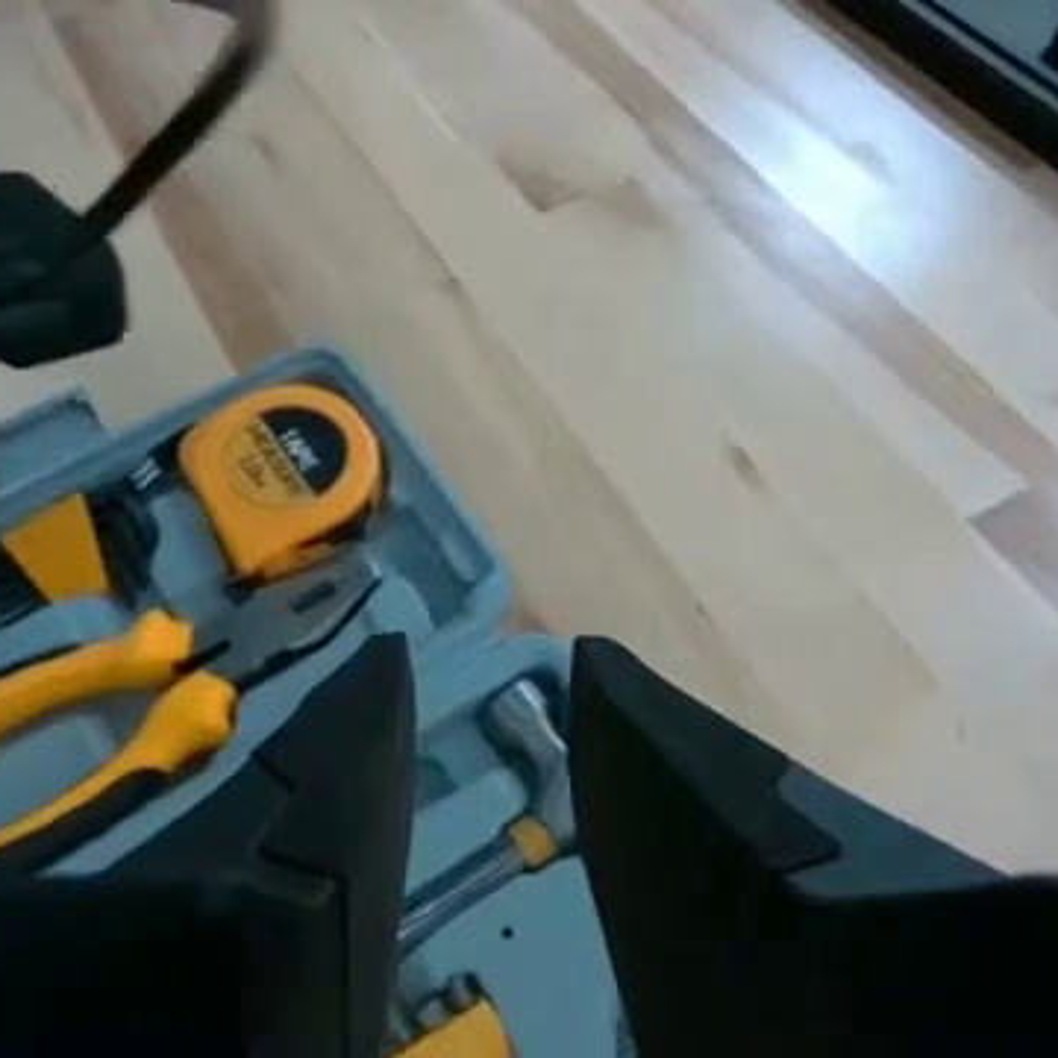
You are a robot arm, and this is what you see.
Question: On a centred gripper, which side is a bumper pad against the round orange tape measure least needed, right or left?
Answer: Right

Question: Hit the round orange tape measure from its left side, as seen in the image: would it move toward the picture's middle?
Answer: Yes

